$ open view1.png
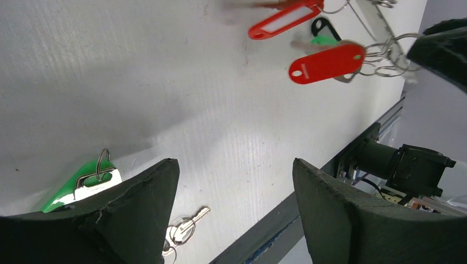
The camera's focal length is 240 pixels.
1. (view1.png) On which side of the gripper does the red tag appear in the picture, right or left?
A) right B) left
A
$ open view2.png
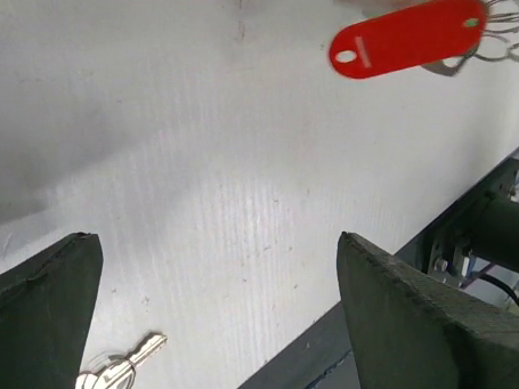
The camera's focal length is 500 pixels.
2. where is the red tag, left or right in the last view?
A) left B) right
B
